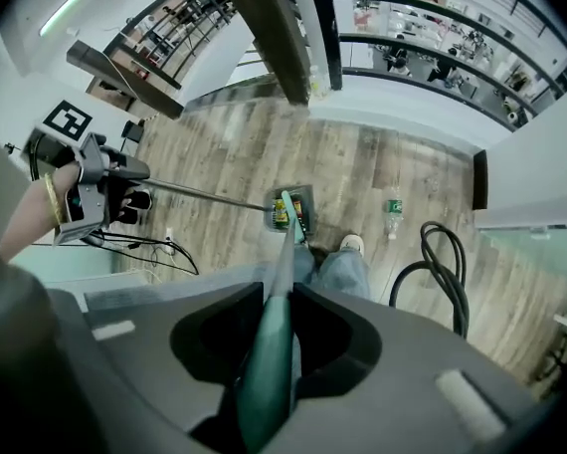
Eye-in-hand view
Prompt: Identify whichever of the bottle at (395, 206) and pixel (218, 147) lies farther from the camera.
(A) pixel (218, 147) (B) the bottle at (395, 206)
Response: A

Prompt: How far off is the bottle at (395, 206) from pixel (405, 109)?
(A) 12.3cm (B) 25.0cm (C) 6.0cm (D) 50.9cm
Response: D

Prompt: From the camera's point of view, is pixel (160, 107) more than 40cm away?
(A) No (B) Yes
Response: B

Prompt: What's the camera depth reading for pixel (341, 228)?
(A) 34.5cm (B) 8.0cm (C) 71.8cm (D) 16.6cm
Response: C

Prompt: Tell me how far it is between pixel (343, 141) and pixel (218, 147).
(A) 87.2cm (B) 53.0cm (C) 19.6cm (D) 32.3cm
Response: A

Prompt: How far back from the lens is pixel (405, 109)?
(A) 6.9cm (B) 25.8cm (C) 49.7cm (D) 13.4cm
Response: C

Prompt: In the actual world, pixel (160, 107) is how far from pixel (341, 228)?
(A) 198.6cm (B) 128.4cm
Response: A

